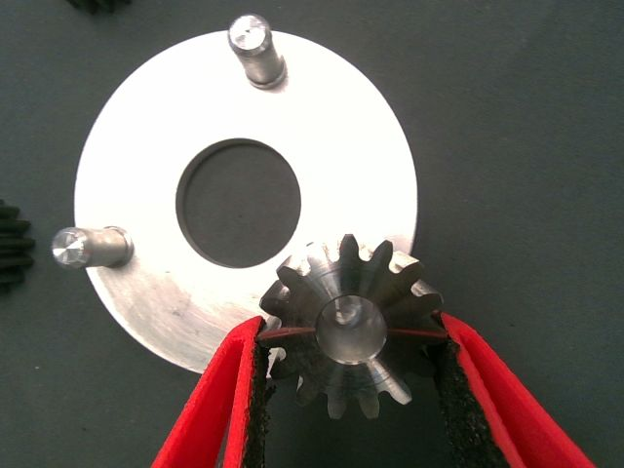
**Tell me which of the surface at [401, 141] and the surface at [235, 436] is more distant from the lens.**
the surface at [401, 141]

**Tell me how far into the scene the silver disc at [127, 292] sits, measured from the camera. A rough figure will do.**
15 cm

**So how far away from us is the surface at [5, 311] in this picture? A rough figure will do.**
16 cm

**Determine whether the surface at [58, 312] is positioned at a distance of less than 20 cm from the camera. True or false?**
true

